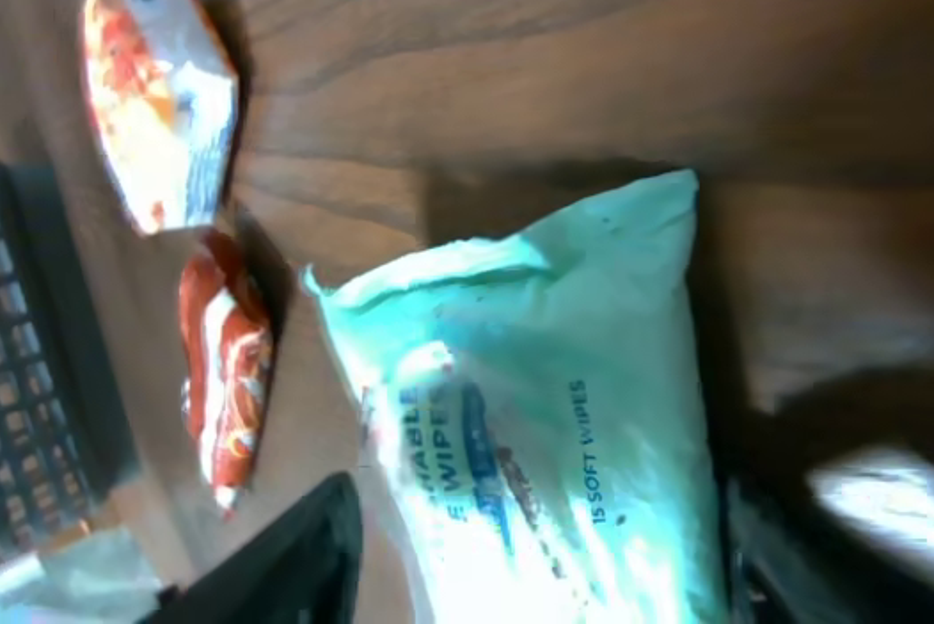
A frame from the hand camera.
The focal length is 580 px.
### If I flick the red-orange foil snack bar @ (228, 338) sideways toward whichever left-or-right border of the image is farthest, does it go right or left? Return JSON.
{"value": "right"}

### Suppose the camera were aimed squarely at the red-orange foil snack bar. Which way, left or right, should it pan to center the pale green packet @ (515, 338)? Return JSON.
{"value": "right"}

